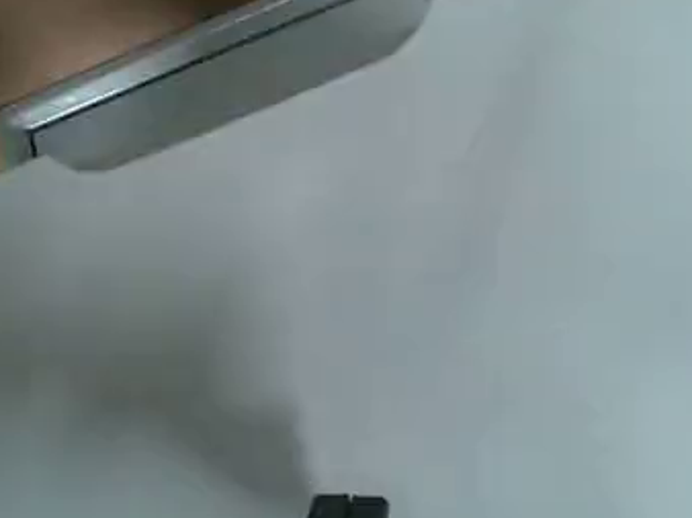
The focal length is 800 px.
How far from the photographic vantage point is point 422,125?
20.1cm

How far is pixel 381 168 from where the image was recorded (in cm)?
20.0

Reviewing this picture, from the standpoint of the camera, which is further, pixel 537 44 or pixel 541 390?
pixel 537 44

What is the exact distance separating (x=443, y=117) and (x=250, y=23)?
28.6 centimetres

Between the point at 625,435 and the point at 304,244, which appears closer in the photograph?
the point at 625,435

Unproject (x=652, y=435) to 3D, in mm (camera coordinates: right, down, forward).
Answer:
(68, 39, 171)

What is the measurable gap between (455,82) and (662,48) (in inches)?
2.04

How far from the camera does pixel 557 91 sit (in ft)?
0.643

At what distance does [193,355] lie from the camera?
19.6cm

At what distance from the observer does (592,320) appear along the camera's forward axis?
18.0 cm

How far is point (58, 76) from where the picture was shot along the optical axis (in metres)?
0.460

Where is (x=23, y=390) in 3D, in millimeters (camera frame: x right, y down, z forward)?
(-80, 33, 202)

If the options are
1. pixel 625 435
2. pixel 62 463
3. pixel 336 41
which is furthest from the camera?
pixel 336 41

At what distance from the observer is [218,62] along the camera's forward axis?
1.521 ft

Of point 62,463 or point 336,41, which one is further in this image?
point 336,41

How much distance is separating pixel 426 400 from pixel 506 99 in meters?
0.077

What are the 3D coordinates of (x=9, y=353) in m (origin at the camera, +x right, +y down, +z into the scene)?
(-0.085, 0.024, 0.205)

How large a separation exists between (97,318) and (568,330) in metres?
0.116

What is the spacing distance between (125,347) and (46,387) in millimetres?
22

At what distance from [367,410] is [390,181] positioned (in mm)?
57

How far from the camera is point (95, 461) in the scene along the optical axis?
193 millimetres

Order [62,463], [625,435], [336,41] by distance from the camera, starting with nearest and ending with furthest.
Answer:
[625,435]
[62,463]
[336,41]

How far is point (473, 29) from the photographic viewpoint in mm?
205
